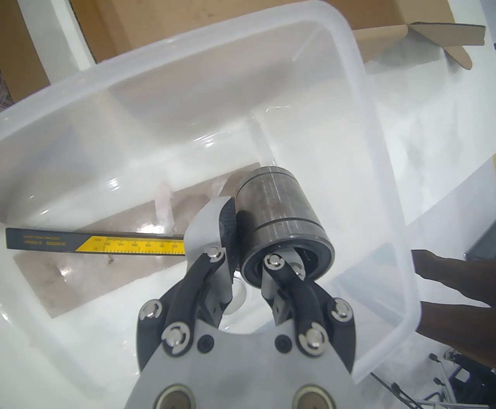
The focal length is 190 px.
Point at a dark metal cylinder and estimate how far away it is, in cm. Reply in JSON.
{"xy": [279, 217], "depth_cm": 10.1}
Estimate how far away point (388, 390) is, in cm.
127.6
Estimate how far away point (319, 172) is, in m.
0.19
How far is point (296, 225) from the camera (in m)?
0.10
